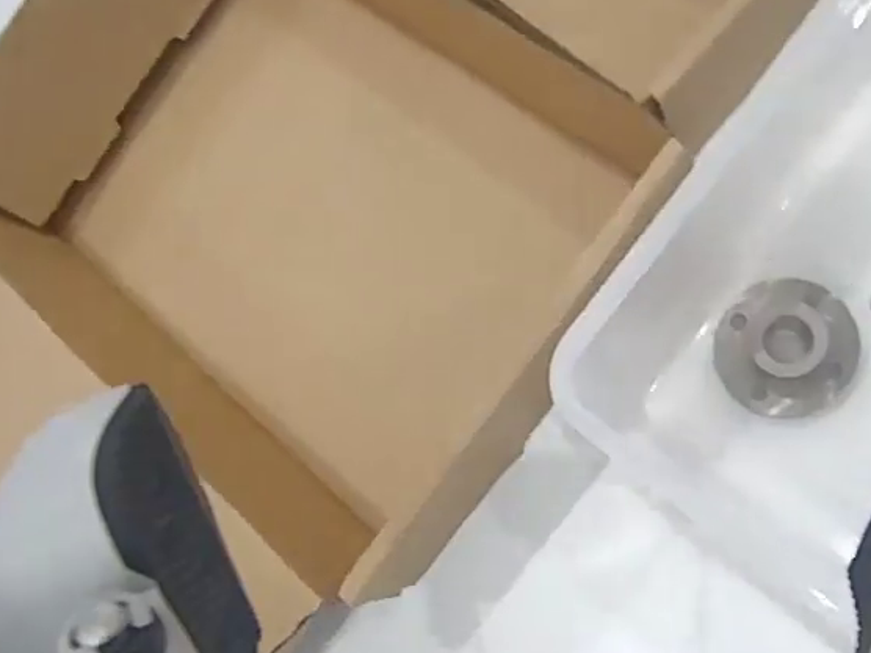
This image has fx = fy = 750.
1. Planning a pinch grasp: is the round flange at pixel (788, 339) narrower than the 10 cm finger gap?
yes
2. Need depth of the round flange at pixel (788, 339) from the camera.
approximately 11.2 in
